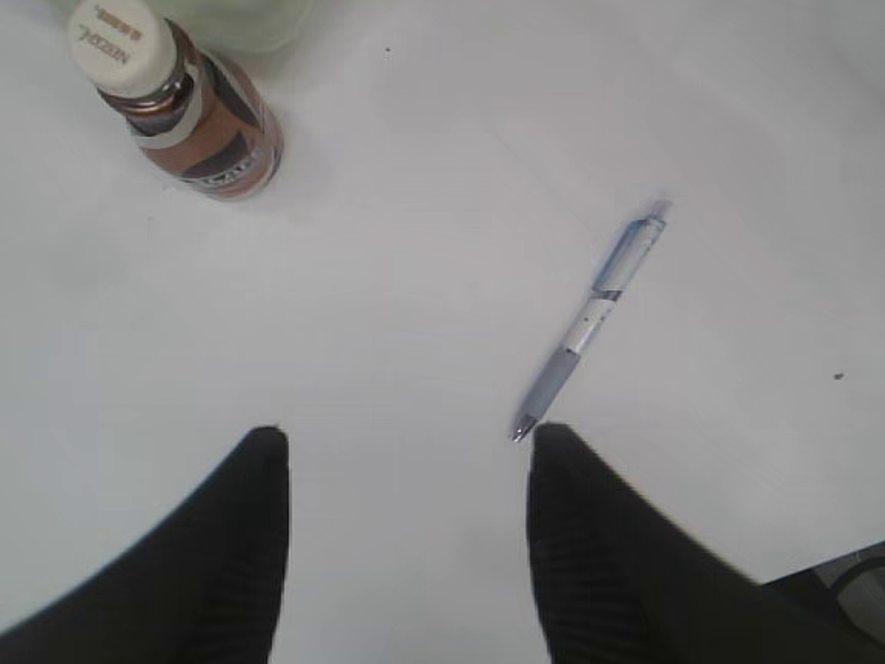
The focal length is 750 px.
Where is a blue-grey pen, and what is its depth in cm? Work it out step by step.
Pixel: (641, 235)
Opposite edges: (512, 437), (663, 201)
Size in the image = sqrt((663 - 512)^2 + (437 - 201)^2) = 280 px
Real size: about 14.9 cm
Distance = focal length * real size / size in the image = 750 * 14.9 / 280 = 39.9 cm
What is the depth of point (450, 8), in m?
0.413
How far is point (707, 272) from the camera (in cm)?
40.2
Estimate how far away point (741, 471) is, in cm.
39.7
